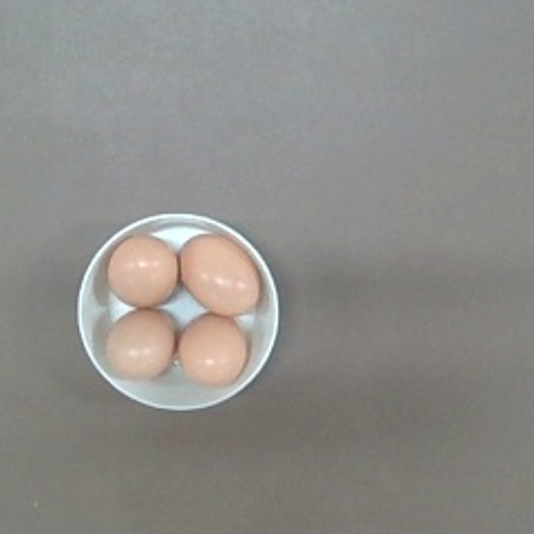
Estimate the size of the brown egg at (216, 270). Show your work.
Actual size ≈ 5.3 cm
Edge pixels: (193, 239), (246, 310)
Size in pixels = √((246 - 193)² + (310 - 239)²) = 89 px
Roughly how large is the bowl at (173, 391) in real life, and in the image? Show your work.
Actual size ≈ 12.0 cm
Edge pixels: (78, 312), (276, 312)
Size in pixels = 276 - 78 = 198 px
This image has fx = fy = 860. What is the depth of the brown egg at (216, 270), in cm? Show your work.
Depth = focal length × actual size / size in pixels = 860 × 5.3 / 89 = 51.2 cm
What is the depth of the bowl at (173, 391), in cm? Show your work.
Depth = focal length × actual size / size in pixels = 860 × 12.0 / 198 = 52.1 cm
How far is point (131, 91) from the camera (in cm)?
53.6
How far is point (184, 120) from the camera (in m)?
0.539
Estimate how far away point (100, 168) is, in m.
0.543
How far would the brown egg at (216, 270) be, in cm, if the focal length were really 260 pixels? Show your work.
Depth = focal length × actual size / size in pixels = 260 × 5.3 / 89 = 15.5 cm
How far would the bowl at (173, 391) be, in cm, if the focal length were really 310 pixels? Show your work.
Depth = focal length × actual size / size in pixels = 310 × 12.0 / 198 = 18.8 cm
